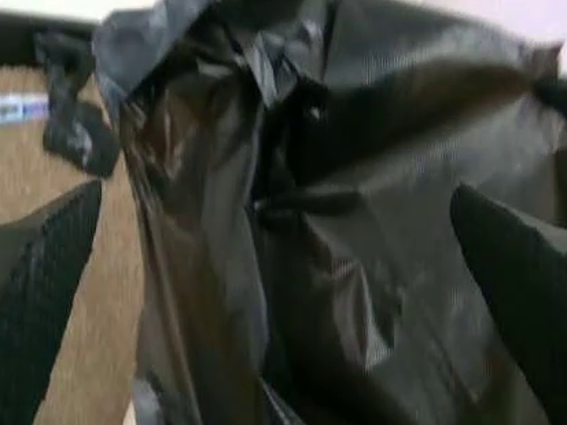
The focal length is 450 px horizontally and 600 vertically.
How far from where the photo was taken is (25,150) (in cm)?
42.9

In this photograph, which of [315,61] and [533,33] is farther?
[533,33]

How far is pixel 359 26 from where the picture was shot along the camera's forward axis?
21.3 centimetres

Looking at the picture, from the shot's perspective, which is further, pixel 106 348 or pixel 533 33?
pixel 533 33

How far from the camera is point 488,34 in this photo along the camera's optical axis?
0.233 metres

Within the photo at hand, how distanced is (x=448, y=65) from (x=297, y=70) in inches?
3.12

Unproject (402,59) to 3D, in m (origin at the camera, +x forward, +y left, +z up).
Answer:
(0.214, -0.056, 0.054)

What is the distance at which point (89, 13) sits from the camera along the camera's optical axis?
1.561 feet

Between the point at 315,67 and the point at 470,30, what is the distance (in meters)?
0.086

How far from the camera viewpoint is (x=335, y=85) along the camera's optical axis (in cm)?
20.2

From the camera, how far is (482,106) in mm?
230

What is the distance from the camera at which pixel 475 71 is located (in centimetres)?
22.9

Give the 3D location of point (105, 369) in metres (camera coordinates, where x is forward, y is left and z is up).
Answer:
(0.381, 0.157, -0.104)

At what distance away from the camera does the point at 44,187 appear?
42.3cm

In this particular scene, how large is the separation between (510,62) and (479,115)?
29 millimetres
